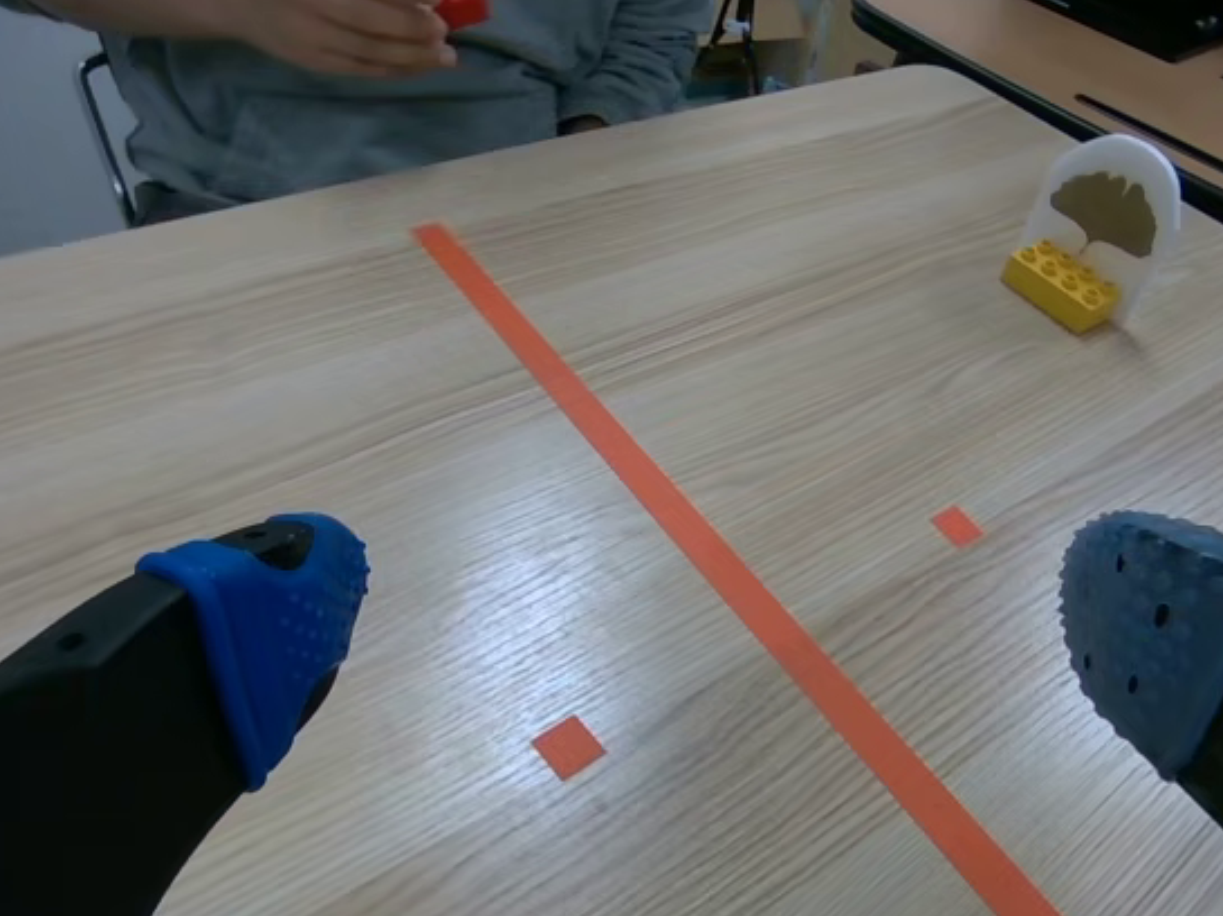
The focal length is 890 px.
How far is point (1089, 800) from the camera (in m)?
0.333
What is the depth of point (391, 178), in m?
0.532
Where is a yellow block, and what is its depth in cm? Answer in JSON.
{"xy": [1062, 288], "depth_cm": 51.6}
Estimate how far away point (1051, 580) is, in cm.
39.8
